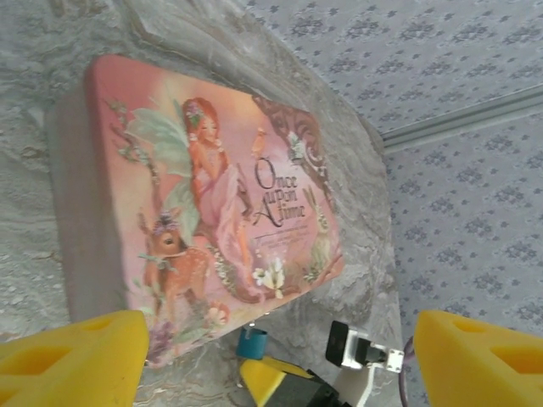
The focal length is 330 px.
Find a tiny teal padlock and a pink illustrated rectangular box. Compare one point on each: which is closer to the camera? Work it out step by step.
Tiny teal padlock: pixel (251, 345), depth ≈ 30.7 cm
Pink illustrated rectangular box: pixel (197, 222), depth ≈ 21.7 cm
Depths: 21.7 < 30.7
Closer to the camera: pink illustrated rectangular box
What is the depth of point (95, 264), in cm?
19.1
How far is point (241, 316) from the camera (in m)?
0.23
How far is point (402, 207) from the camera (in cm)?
81.5
